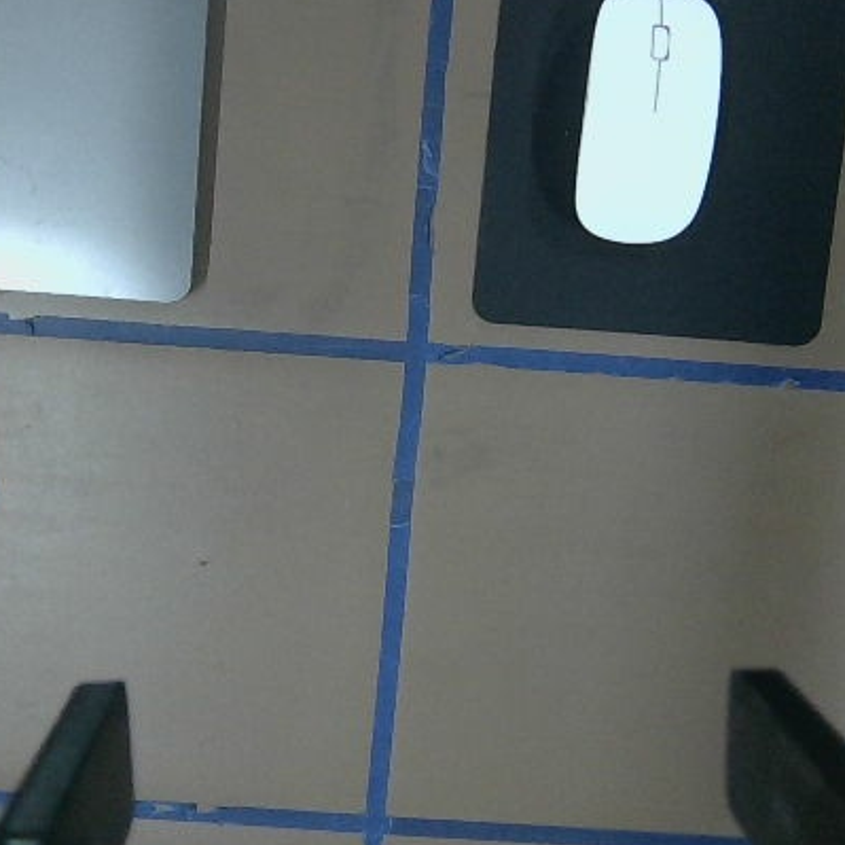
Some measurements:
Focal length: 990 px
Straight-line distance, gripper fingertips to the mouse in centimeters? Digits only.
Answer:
33.6
